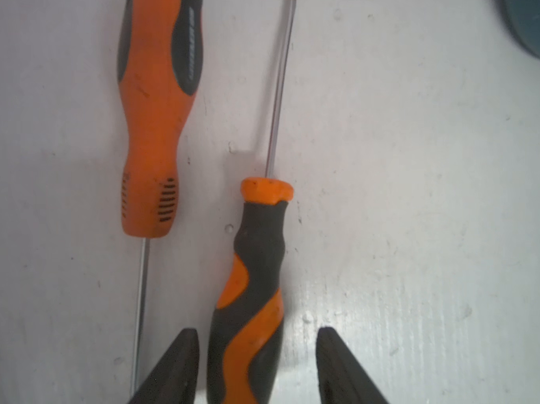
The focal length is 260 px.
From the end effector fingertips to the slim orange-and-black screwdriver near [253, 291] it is 14mm.
